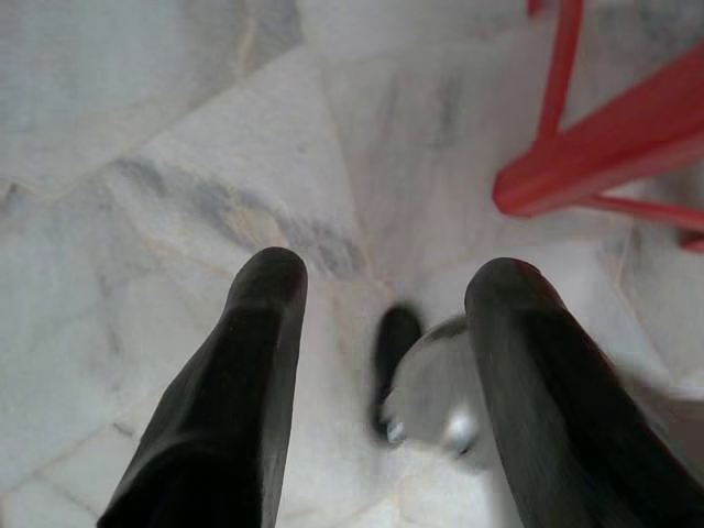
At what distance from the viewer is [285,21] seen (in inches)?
25.84

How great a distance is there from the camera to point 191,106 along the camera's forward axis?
0.660 m

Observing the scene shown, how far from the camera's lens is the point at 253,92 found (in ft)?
2.161

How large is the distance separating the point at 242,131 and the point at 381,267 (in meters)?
0.284

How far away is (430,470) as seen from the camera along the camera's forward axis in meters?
0.666

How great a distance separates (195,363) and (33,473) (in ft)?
2.691

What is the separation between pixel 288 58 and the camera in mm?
657

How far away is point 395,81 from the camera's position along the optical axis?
65.8 centimetres

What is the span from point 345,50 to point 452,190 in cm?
25.8

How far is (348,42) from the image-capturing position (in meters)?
0.657

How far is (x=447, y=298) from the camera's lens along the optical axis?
664mm

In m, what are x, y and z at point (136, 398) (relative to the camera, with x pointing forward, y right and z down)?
(0.676, -0.325, 0.197)

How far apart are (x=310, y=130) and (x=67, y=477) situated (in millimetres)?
635

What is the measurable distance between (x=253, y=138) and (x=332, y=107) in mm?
124

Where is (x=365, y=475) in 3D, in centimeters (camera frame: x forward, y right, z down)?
(66.8, 1.7, 30.9)

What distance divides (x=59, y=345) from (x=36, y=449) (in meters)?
0.160

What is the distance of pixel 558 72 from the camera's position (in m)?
0.543

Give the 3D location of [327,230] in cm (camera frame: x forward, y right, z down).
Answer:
(66.3, -4.0, -5.3)
